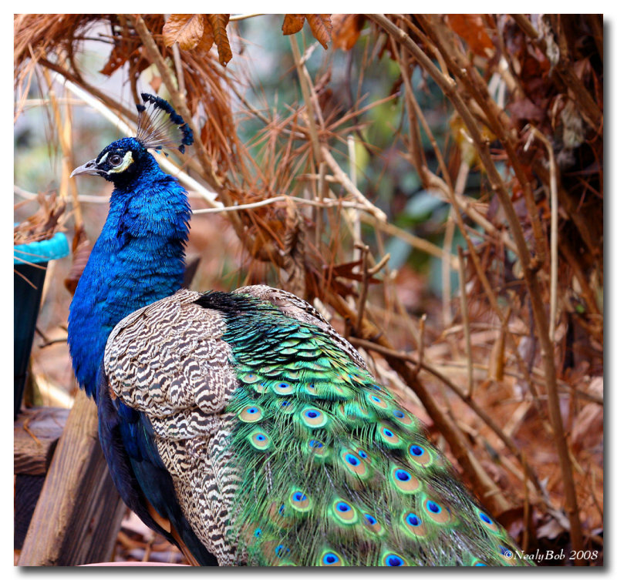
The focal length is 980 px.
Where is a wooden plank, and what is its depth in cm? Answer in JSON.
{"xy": [75, 500], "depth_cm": 113.0}
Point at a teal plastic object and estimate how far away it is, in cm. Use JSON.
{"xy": [30, 300], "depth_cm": 115.9}
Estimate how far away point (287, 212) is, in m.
1.166
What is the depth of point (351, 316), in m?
1.259
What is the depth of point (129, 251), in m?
1.031
